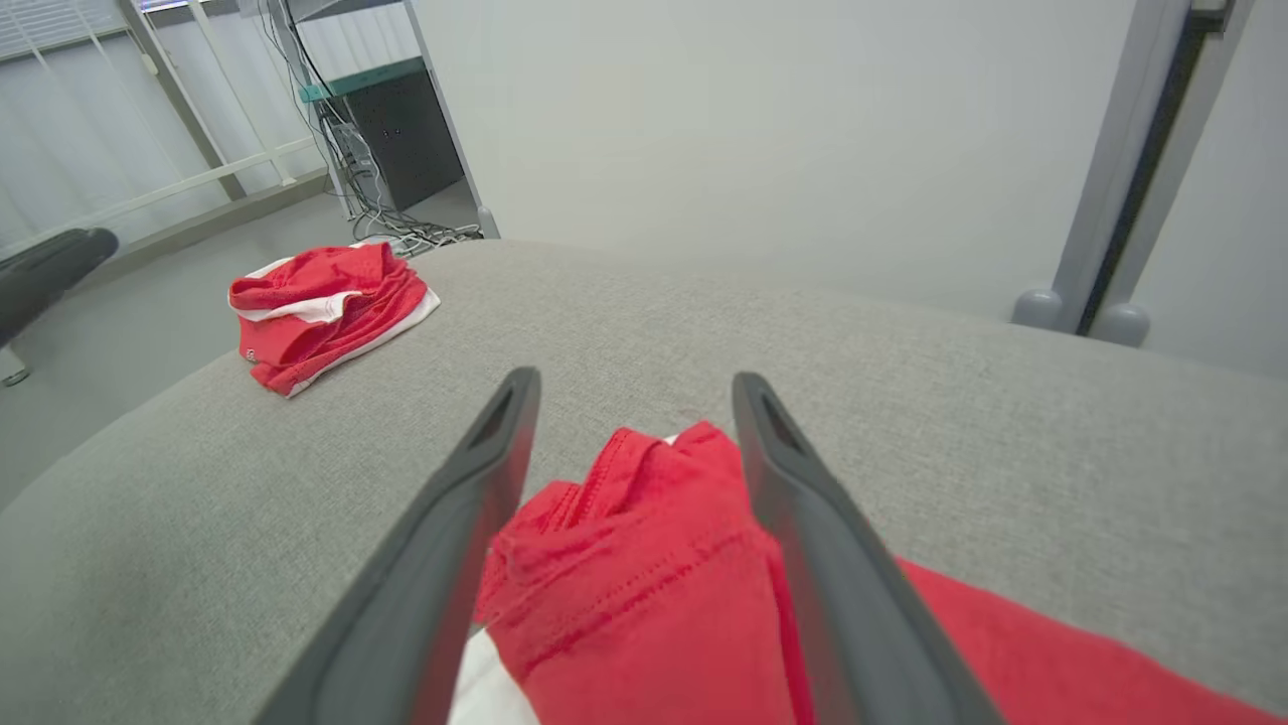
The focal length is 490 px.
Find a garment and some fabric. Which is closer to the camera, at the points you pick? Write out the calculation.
Garment: at (328, 303), depth ≈ 35.5 cm
Fabric: at (1058, 464), depth ≈ 18.8 cm
Comparison: 18.8 < 35.5
Closer to the camera: fabric
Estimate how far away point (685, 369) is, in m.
0.276
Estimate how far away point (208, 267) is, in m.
2.002
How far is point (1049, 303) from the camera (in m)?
0.474
